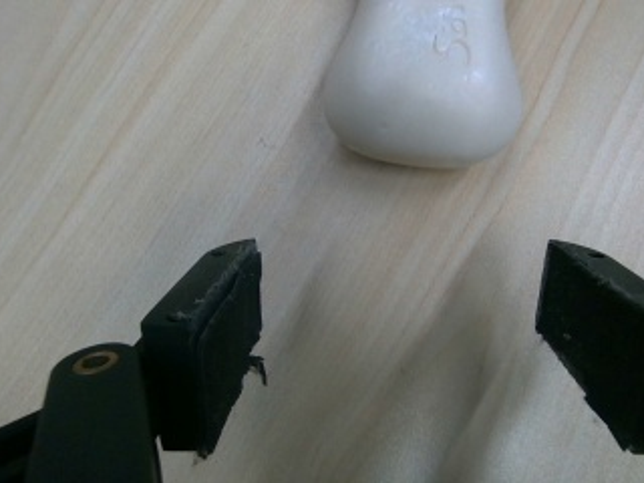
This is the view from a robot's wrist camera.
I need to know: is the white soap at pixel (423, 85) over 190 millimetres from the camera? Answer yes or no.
No

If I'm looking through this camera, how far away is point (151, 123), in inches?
Looks like 5.6 inches.

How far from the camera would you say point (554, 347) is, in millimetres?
Its depth is about 87 millimetres.

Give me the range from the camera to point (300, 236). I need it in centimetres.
I'd say 13.2 centimetres.

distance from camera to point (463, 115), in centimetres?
The camera is 10.3 centimetres from point (463, 115).

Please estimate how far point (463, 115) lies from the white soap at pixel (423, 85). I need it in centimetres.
About 1.2 centimetres.

